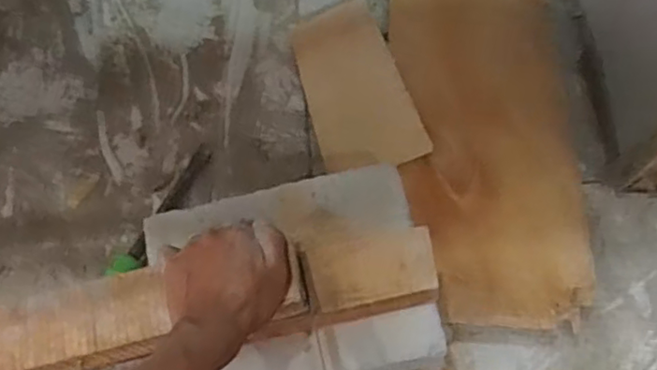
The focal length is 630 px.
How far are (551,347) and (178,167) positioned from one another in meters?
0.505

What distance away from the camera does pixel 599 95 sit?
33.31 inches

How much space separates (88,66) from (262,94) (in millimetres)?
249

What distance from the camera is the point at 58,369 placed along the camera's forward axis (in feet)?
1.666

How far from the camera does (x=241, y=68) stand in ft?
2.867

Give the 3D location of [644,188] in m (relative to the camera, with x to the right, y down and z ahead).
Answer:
(0.382, 0.005, 0.766)

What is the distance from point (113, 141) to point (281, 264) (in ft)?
1.439

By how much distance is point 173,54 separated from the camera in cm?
88.4

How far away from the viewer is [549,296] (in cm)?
65.6

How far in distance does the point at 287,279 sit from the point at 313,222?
0.127 meters

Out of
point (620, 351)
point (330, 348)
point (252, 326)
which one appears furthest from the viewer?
point (620, 351)

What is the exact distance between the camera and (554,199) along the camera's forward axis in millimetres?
715

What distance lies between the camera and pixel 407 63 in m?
0.814

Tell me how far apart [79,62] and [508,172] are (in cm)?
59.7

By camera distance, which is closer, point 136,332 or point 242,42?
point 136,332

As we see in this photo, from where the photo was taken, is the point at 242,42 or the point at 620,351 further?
the point at 242,42

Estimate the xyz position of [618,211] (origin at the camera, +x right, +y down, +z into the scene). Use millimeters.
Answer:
(355, 33, 774)

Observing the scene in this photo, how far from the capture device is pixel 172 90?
85.9 cm

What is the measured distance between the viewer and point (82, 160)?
2.670ft

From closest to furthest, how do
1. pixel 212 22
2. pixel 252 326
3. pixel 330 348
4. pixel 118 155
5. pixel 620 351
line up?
1. pixel 252 326
2. pixel 330 348
3. pixel 620 351
4. pixel 118 155
5. pixel 212 22

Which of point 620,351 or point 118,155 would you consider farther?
point 118,155

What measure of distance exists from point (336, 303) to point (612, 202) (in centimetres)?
42.5

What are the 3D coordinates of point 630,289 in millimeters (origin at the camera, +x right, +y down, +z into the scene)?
(355, 124, 739)
